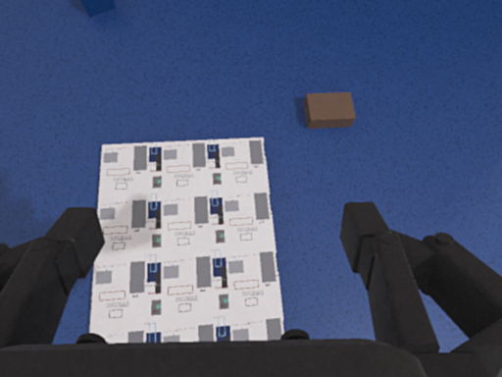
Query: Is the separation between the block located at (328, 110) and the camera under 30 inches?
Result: Yes.
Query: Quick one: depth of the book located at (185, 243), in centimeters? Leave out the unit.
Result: 29.4
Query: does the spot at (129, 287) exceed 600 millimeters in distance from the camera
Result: No.
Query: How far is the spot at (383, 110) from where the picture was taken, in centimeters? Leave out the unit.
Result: 36.6
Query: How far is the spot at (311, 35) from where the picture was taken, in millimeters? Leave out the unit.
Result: 395
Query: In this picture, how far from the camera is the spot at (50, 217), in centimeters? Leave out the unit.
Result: 30.5
